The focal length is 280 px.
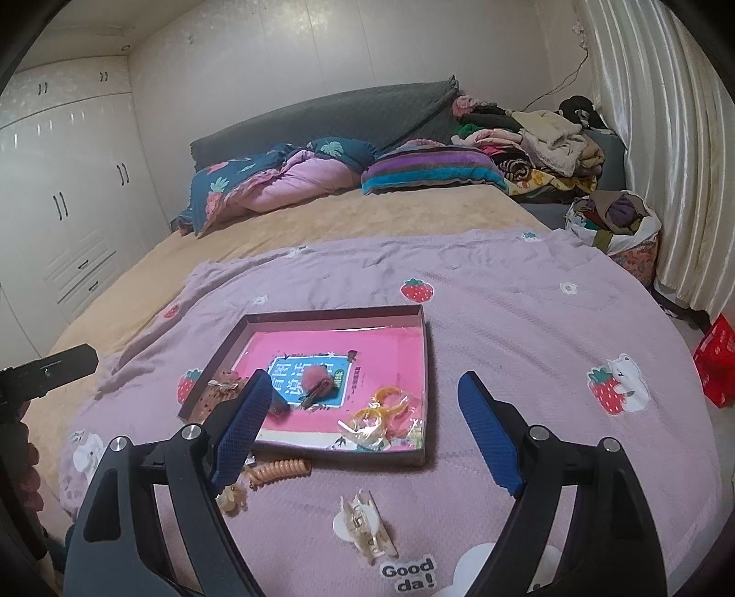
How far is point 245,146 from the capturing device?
180.8 cm

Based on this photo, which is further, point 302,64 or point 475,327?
point 302,64

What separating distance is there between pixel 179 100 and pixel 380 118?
190.4 cm

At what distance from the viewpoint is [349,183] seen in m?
1.29

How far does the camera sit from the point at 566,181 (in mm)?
1214

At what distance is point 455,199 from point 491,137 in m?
0.77

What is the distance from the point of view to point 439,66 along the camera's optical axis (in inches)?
59.36

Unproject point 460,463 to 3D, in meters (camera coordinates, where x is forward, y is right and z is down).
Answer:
(0.232, 0.094, 0.158)

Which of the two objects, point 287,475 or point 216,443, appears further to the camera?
point 287,475

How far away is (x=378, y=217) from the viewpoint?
882 mm

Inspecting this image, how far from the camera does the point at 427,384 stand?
0.29m

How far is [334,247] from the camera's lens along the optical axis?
2.280 ft

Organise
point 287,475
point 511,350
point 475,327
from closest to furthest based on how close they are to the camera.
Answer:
point 287,475 < point 511,350 < point 475,327

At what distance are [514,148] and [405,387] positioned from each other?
154.9 centimetres

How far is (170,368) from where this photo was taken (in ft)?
1.36

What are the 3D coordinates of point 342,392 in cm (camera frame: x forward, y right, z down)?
(33.8, -2.7, 11.3)

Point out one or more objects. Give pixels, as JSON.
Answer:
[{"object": "wardrobe", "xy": [69, 183]}, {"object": "red box", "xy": [717, 358]}]

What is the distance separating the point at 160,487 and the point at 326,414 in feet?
0.84
